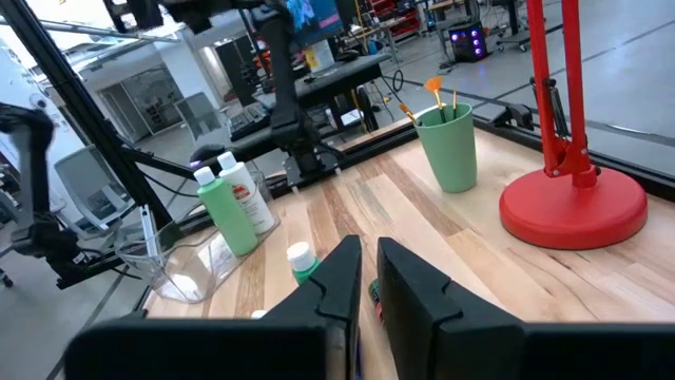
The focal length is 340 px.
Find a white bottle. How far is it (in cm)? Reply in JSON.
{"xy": [235, 174], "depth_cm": 59.9}
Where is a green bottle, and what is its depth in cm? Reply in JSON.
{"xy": [228, 215], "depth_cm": 58.6}
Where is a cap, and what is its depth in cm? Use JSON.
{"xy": [301, 257], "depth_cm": 37.8}
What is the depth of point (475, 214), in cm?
48.3
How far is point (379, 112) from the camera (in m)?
3.630
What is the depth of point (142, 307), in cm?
58.4
